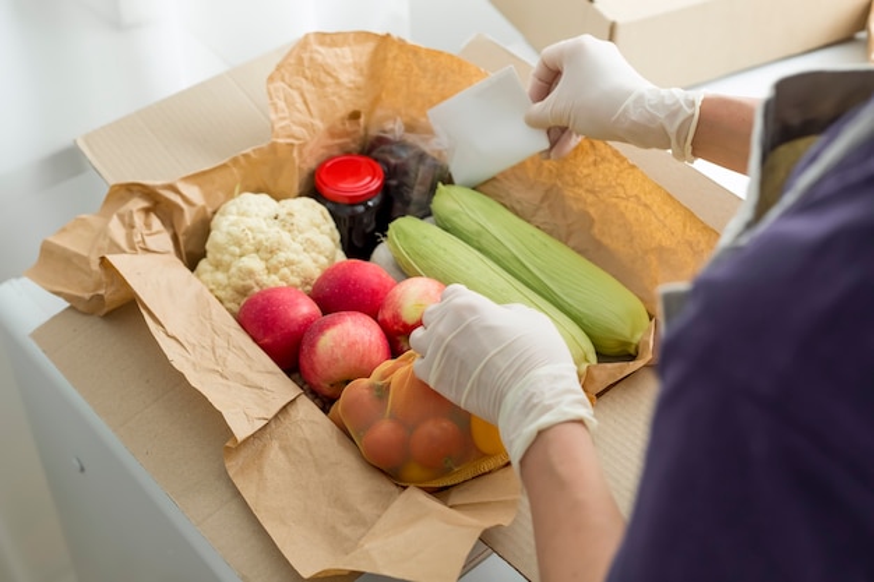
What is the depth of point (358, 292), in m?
0.920
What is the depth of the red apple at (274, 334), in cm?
88.5
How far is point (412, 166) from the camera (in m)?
1.053
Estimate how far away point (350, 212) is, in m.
1.021
